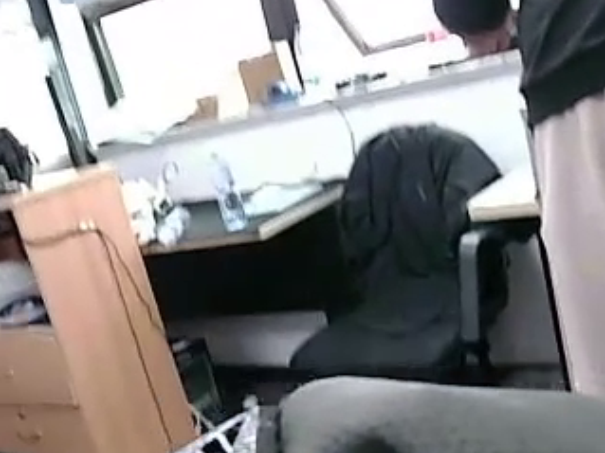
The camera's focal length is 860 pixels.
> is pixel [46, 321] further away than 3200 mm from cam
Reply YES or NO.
NO
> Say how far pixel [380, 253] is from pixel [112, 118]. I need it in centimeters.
101.0 cm
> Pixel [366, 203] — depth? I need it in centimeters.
201.9 cm
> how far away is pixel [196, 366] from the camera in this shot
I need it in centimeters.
226.3 cm
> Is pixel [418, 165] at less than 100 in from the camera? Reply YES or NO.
YES
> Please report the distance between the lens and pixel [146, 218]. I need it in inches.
84.3 in
